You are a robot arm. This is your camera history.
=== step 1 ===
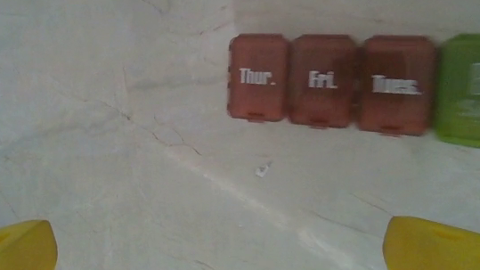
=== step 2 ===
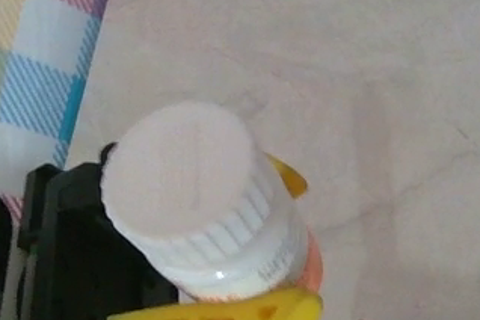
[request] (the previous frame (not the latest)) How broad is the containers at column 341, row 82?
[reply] ~1.1 inches
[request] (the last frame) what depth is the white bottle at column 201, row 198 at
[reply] ~5.5 inches
